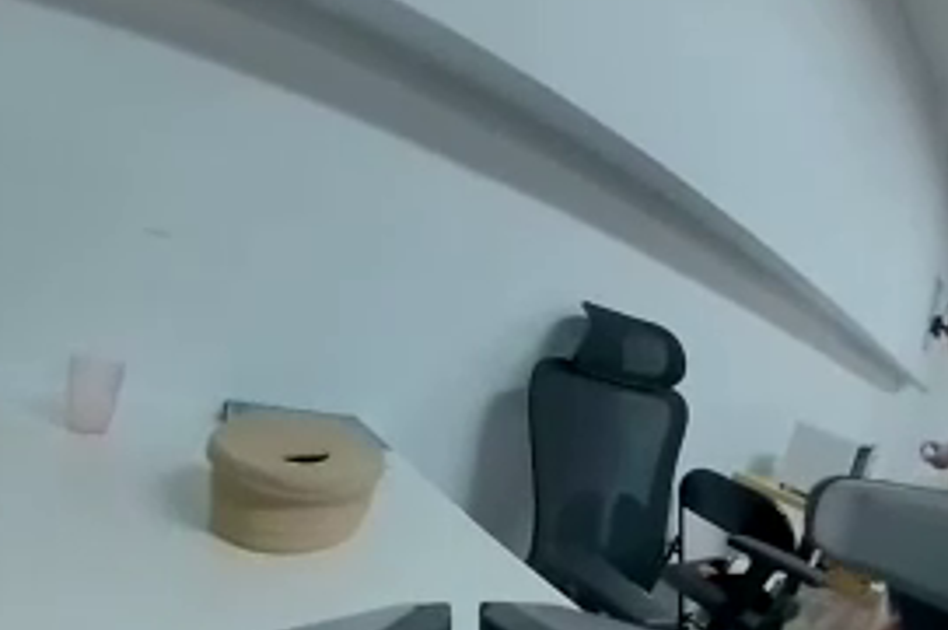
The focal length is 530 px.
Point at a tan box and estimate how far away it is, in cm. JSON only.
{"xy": [295, 488], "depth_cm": 51.7}
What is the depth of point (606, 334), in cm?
119.0
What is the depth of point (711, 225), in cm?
145.9
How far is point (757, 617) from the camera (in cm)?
135.3
